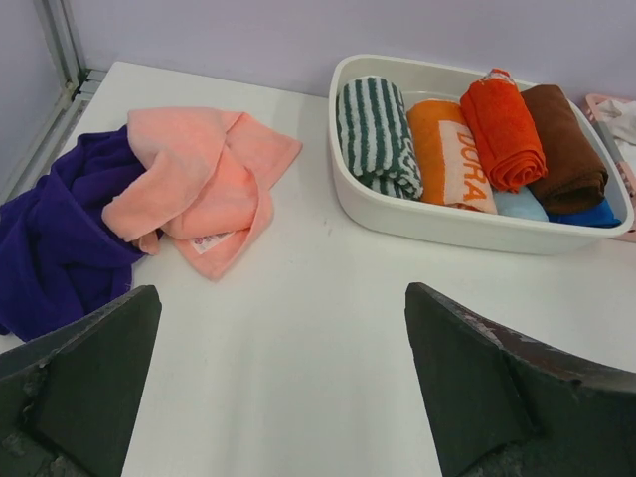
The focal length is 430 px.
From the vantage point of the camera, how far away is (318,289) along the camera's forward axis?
456 mm

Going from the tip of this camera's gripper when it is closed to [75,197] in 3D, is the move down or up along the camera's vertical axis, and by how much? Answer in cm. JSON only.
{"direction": "up", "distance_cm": 5.8}

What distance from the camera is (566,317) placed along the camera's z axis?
501 mm

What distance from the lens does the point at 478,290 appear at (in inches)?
19.57

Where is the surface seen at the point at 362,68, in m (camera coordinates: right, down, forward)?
(0.059, -0.233, 0.592)

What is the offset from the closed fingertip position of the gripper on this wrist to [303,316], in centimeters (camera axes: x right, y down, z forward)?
(-0.2, 6.0, 28.5)

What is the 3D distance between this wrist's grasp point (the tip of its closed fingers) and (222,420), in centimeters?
26.2

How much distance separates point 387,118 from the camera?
51.4 centimetres

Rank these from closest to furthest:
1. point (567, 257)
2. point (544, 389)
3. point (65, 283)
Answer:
point (544, 389) < point (65, 283) < point (567, 257)

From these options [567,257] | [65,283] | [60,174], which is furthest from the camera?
[567,257]

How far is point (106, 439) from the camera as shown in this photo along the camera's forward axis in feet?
0.332

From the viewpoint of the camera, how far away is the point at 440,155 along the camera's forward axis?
503mm

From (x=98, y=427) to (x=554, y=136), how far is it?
54.0 centimetres

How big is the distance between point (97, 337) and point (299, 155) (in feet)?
1.615

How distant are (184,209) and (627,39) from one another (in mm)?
611

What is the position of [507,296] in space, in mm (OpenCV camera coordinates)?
(213, 66, 500)

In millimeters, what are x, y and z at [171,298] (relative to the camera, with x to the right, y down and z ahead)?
(-145, 59, 415)

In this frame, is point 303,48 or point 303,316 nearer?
point 303,316

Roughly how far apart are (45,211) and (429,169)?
0.402 m

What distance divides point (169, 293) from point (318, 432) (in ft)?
0.632

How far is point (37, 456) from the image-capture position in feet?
0.237

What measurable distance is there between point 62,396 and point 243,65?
0.611 m

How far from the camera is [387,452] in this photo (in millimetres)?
375

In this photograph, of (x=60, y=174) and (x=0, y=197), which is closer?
(x=60, y=174)

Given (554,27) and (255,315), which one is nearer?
(255,315)

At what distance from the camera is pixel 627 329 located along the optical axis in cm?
50.9

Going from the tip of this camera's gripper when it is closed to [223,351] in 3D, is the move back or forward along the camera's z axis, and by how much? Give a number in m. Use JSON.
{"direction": "forward", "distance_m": 0.247}
